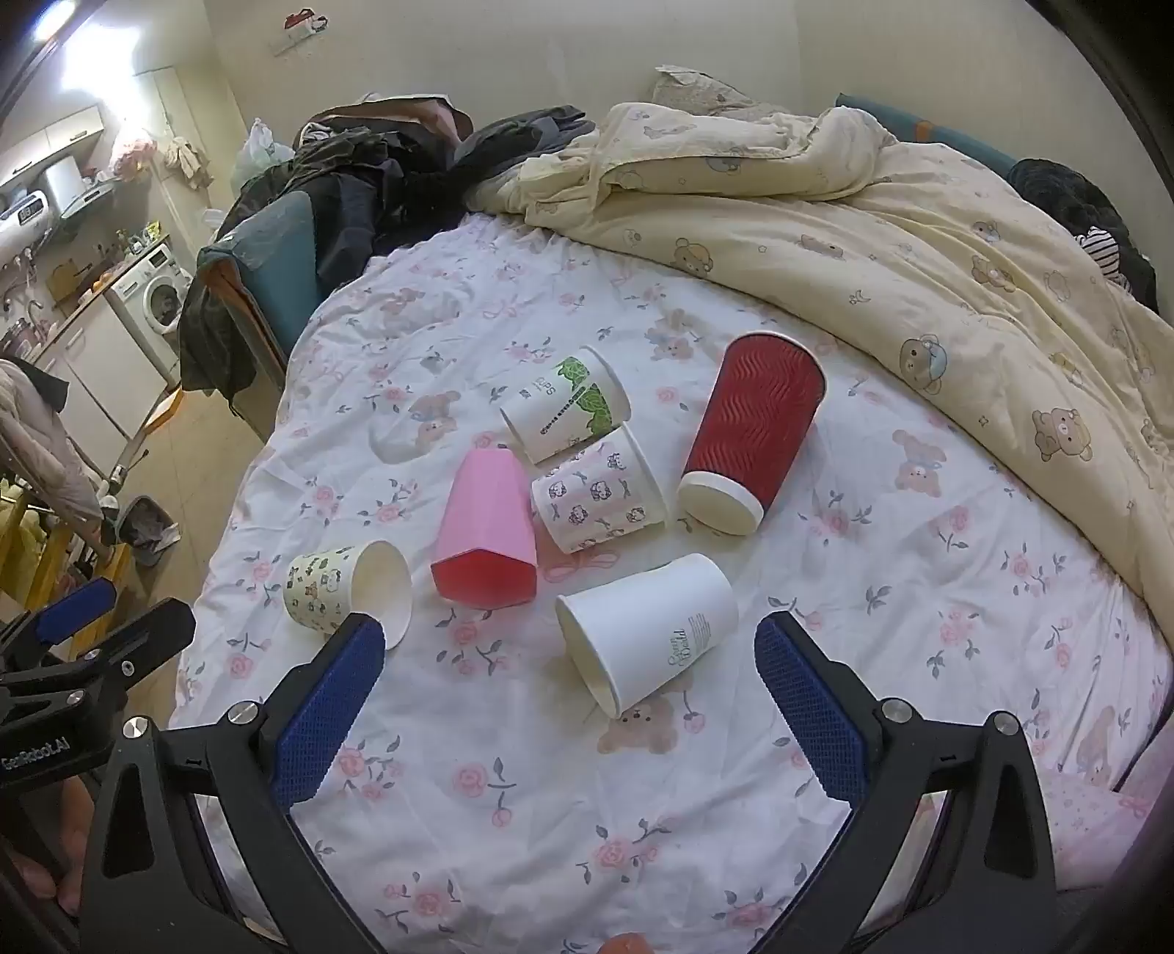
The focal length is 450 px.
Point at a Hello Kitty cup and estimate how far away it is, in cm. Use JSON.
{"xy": [601, 494], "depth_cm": 26.3}
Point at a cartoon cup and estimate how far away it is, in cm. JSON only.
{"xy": [564, 409], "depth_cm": 32.0}
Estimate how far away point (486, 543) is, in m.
0.24
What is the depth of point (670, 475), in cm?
32.9
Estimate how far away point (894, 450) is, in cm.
28.7
